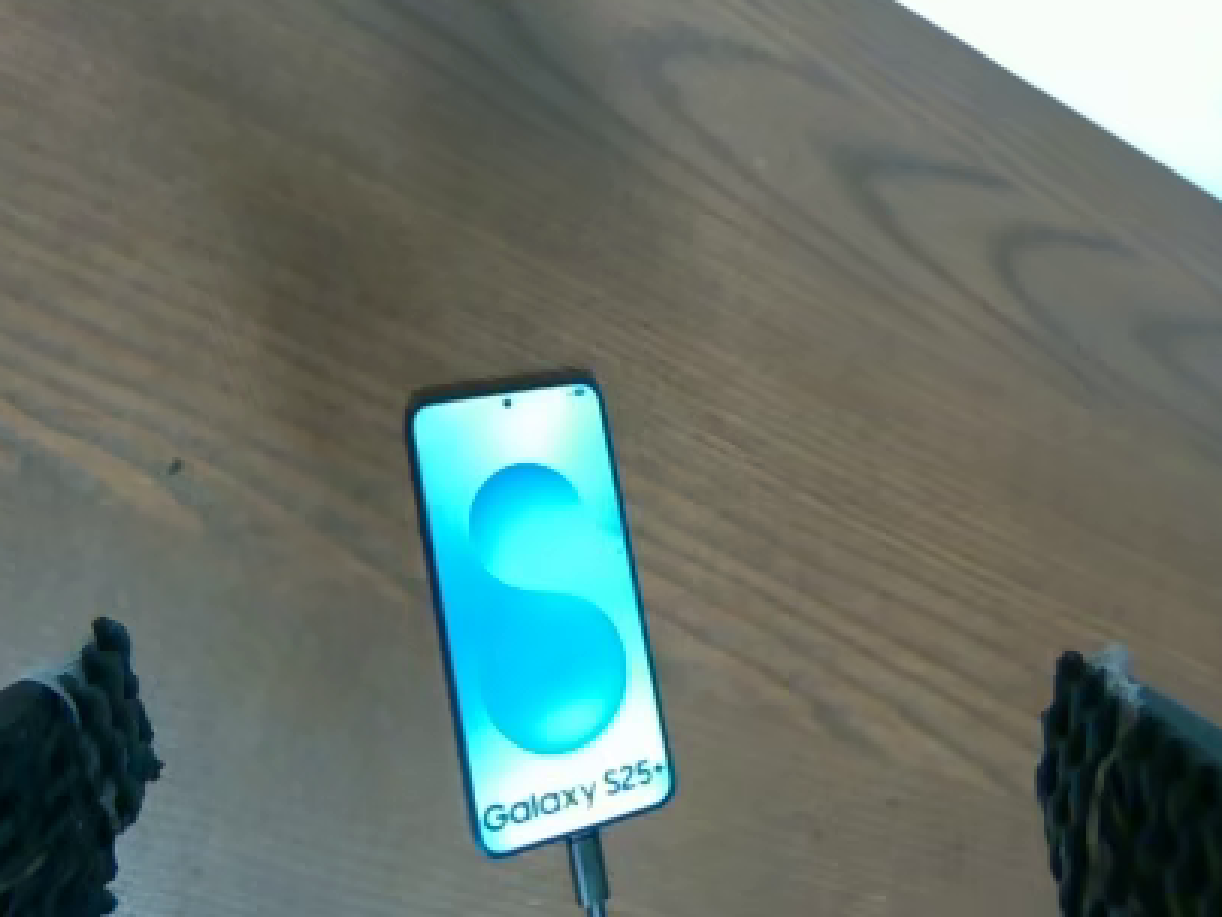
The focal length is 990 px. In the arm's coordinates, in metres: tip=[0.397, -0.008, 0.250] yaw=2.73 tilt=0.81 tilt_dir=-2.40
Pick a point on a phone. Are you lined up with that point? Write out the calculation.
Phone: pixel (518, 491)
Where the gripper would land, going straight down: (289, 664)
Error right in the image ≈ 0.074 m
Error up in the image ≈ 0.061 m
Image right, in the arm's axes = (cos(yaw), sin(yaw)) = (cos(2.73), sin(2.73)) = (-0.916, 0.400)
Image up, in the arm's axes = (-sin(yaw), cos(yaw)) = (-0.400, -0.916)
Move = error right × image right + error up × image up = 0.074 × (-0.916, 0.400) + 0.061 × (-0.400, -0.916) = (-0.092, -0.026) m
New position = tip + move = (0.397, -0.008) + (-0.092, -0.026) = (0.305, -0.034) m
Distance to move = √((-0.092)² + (-0.026)²) = 0.096 m
Lined up (within 0.02 m)? 0.096 ≥ 0.02, so no
